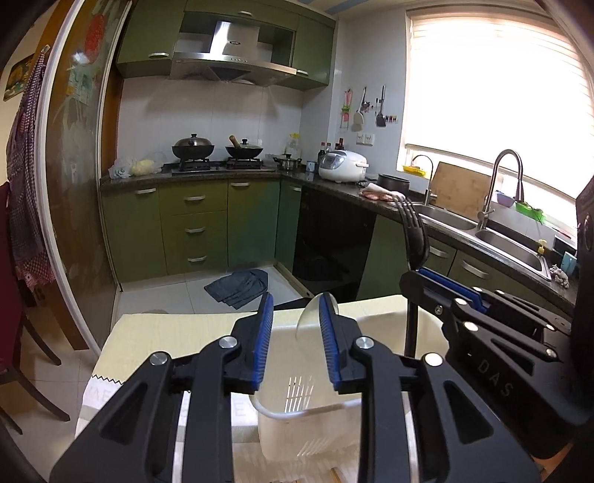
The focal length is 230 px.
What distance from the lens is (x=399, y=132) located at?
1324 mm

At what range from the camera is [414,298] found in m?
0.125

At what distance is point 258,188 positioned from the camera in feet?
5.146

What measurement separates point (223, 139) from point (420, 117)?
1.577 metres

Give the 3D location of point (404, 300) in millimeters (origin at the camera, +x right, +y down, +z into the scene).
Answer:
(232, 121, 436)

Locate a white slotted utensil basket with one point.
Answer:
(297, 412)

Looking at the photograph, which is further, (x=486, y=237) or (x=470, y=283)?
(x=486, y=237)

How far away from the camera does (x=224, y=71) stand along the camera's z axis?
1.306 meters

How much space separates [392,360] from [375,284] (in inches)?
40.21

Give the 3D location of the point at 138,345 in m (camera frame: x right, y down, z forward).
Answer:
(-0.233, 0.151, 0.255)

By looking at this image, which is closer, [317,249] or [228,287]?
[317,249]

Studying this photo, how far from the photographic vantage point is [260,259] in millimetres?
1837

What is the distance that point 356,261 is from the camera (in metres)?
1.108

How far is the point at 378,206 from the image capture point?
0.938 m

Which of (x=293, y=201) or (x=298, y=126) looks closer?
(x=293, y=201)

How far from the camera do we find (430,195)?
111.7 cm

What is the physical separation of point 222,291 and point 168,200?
2.395ft

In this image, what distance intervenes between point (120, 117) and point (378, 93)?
2.034m

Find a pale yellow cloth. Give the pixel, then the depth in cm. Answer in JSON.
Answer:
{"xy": [178, 331], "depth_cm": 30.5}

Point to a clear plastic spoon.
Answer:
(310,316)
